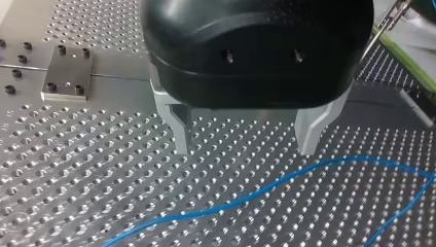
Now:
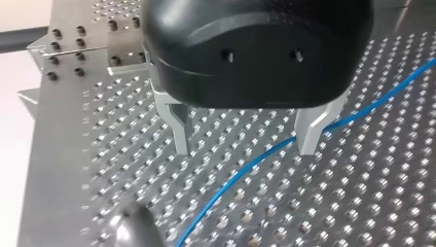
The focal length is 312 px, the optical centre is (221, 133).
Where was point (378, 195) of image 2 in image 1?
out of view
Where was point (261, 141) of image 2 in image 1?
[167, 198]
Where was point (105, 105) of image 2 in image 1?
[25, 130]
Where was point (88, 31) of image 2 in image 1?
[34, 50]
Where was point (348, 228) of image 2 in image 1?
out of view
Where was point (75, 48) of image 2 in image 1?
[15, 64]
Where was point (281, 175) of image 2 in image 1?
[174, 235]
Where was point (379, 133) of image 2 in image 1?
[273, 211]
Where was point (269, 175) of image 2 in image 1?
[164, 233]
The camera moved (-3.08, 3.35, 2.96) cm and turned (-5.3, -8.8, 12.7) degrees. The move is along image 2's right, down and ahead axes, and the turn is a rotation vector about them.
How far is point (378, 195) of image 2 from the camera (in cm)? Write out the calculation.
In image 1: out of view, so can't triangulate
Depth ≈ 26.1 cm
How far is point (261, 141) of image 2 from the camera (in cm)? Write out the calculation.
In image 1: (167, 198)
Lens distortion: small
With the camera's turn undone = (167, 198) rotated by (5.3, 8.8, -12.7) degrees = (228, 173)
Disparity in x = 228 - 261 = -33 px
Pixels from centre = 228 - 221 = 7 px
Depth = (focal length * move right - pixels from centre * move ahead) / disparity = (312 * (-3.08) - 7 * 2.96) / (-33) = (-960.96 - 20.72) / (-33) = -981.68 / (-33) = 29.7 cm
